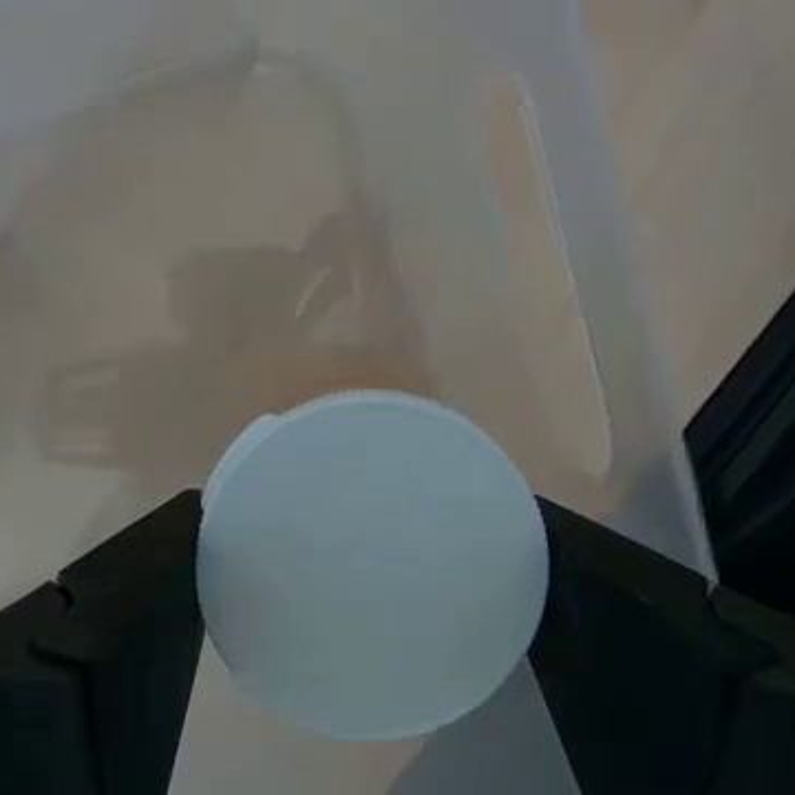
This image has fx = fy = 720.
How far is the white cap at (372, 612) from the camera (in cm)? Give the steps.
Actual size ≈ 4.6 cm
Opposite edges: (372, 391), (372, 738)
Size in the image = 738 − 391 = 347 px
Depth = focal length × actual size / size in the image = 720 × 4.6 / 347 = 9.5 cm
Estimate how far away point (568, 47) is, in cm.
16.1
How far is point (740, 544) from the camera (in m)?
0.18
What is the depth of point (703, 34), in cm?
16.3
